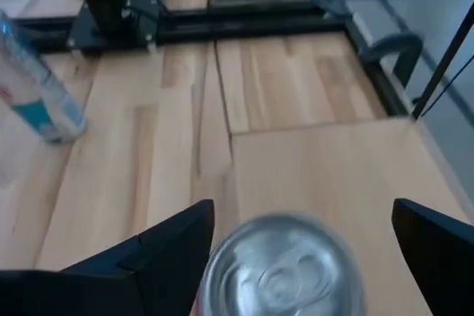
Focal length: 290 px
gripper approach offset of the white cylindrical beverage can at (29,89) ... 19.0 cm.
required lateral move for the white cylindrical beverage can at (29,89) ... Left.
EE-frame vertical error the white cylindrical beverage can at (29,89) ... 2.1 cm up.
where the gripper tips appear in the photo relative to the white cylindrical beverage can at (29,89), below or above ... Below.
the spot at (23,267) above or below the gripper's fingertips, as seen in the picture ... Below.
